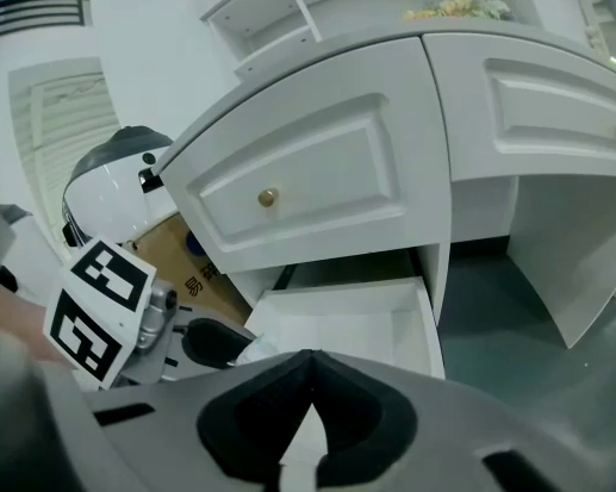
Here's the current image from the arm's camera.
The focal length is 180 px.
**Question:** Would the drawer seen at x=346, y=315 be farther from the viewpoint than the spot at pixel x=421, y=290? (yes/no)
**Answer:** yes

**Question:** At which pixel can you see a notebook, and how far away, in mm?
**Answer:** No notebook in view, so I can't say.

**Question:** Please report the distance between the lens and the spot at pixel x=265, y=377. Use a full sentence.
**Answer:** The depth of the spot at pixel x=265, y=377 is 63 millimeters.

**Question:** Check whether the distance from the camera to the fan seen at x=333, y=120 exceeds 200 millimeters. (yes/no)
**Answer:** The camera can't see the fan from here.

